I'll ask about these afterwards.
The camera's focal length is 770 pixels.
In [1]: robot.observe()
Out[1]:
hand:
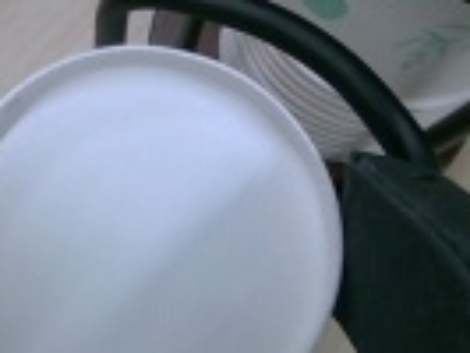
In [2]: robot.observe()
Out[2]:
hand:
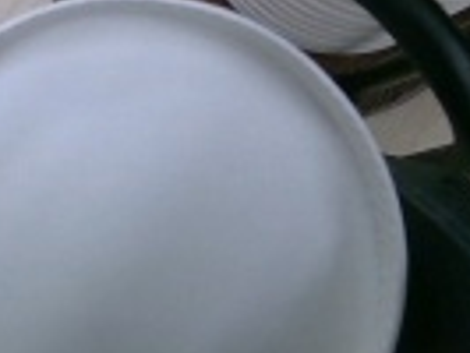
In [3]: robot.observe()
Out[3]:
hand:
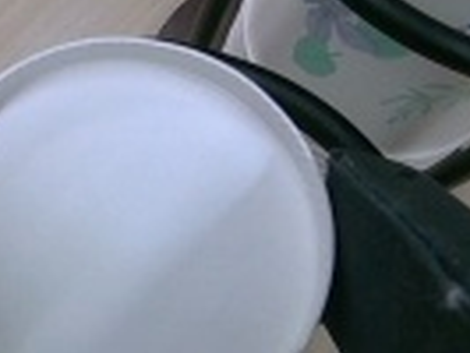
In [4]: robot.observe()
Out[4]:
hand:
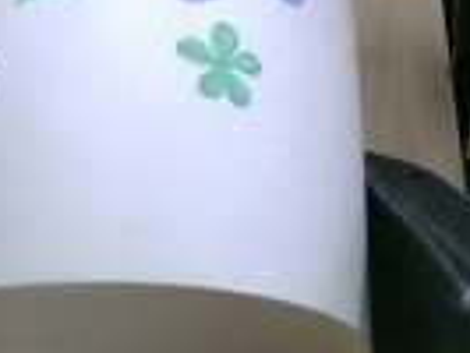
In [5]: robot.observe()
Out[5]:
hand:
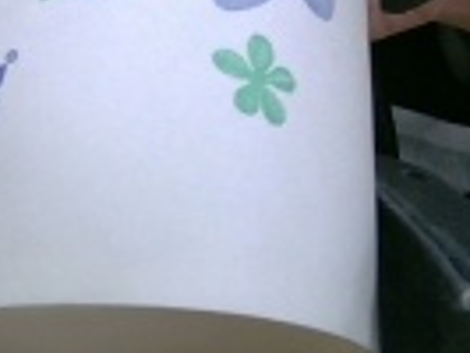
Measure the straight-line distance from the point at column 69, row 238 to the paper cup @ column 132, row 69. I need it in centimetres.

1.7 centimeters

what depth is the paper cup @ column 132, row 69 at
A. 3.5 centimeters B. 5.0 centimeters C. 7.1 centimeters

C.

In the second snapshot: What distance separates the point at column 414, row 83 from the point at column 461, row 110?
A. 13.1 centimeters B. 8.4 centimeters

A.

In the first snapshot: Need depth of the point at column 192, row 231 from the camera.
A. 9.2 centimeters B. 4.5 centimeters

A.

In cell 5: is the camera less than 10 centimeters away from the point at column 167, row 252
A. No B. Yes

B.

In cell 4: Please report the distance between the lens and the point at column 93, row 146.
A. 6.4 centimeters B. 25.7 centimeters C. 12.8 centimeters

A.

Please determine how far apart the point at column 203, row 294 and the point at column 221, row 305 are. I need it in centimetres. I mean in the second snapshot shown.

0.2 centimeters

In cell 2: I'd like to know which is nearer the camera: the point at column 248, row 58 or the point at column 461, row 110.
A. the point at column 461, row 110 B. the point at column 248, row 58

B.

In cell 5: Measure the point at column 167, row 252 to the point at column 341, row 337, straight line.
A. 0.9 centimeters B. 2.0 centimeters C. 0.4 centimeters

B.

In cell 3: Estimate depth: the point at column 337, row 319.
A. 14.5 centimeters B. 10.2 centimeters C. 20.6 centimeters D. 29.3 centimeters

B.

